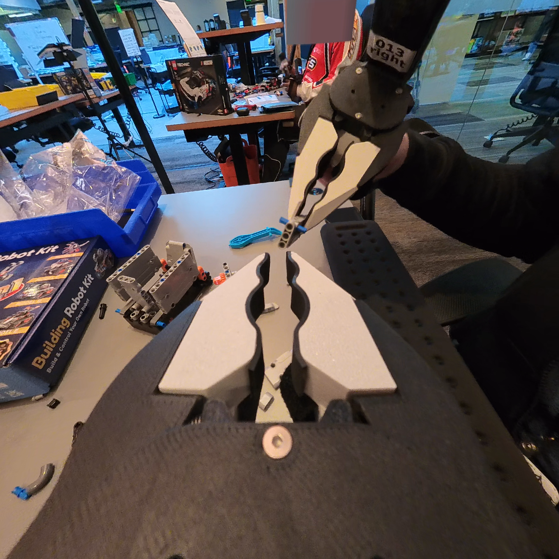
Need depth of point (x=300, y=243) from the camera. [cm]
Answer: ~40.7 centimetres
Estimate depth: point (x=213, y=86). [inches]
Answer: ~52.0 inches
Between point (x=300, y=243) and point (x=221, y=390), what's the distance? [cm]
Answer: ~35.9 centimetres
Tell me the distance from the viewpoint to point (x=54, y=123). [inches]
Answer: ~75.7 inches
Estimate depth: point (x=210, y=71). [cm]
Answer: ~126.9 centimetres
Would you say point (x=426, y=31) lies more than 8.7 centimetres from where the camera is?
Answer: Yes
